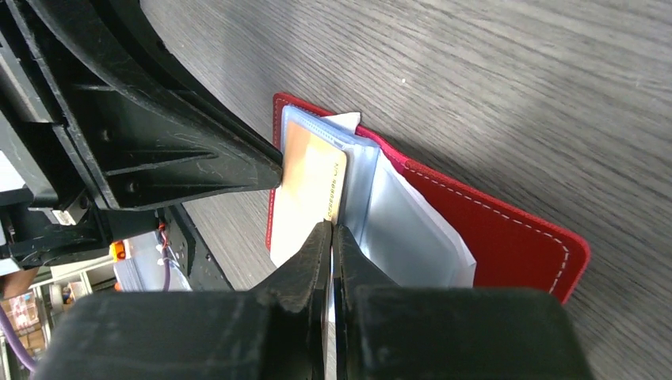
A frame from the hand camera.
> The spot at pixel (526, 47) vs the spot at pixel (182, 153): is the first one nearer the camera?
yep
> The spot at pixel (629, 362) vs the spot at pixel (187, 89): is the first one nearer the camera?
yep
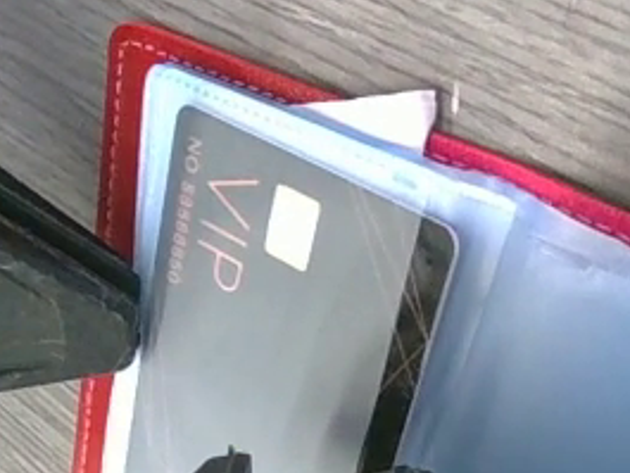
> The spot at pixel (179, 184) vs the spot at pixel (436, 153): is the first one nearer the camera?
nope
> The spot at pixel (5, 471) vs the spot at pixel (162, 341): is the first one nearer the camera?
nope
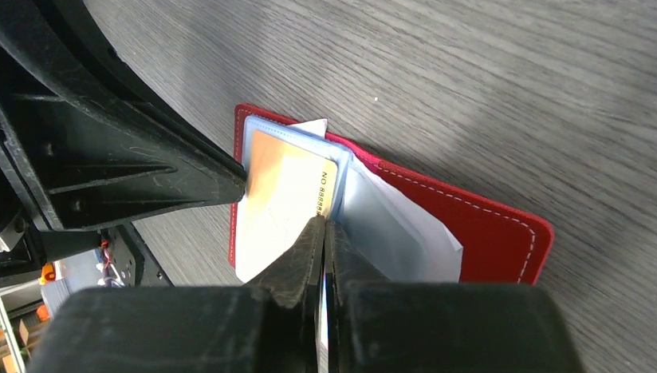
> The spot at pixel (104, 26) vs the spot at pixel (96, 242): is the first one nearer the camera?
yep
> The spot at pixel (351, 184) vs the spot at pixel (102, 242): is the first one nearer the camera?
yep
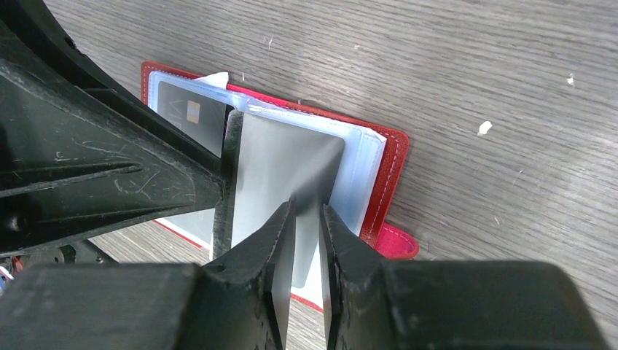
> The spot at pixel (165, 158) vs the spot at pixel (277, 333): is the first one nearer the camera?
nope
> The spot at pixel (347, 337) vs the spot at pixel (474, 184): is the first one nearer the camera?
yep
